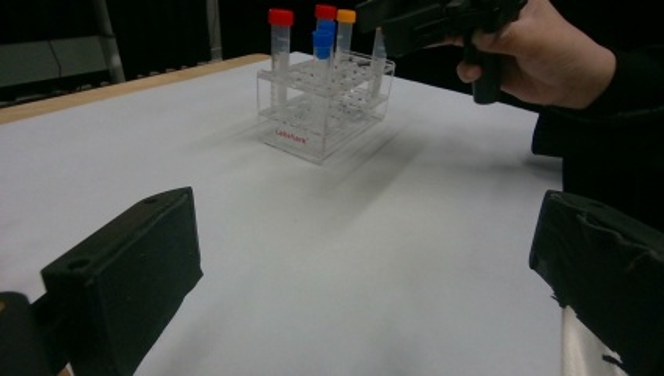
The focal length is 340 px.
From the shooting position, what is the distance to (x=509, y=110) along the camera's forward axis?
52.4 centimetres

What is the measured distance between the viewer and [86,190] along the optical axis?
0.869 ft

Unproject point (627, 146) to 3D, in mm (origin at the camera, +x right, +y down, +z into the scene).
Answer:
(277, -40, 316)

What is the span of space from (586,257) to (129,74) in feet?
8.395

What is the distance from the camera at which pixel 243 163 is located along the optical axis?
0.320m

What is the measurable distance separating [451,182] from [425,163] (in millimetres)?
37

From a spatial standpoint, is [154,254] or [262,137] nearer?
[154,254]

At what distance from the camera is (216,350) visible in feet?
0.559

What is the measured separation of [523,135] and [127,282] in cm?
48.9

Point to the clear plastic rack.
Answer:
(326, 101)

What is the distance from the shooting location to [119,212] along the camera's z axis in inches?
9.76

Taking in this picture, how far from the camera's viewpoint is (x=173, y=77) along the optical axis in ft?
1.829

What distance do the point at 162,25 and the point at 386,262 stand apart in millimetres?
2498

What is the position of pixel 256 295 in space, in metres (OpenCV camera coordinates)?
(-0.045, 0.063, 0.200)

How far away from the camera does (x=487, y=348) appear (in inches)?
7.32

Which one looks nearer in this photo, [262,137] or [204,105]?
[262,137]

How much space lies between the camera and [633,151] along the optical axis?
31.6 centimetres

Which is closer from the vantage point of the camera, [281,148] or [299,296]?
[299,296]
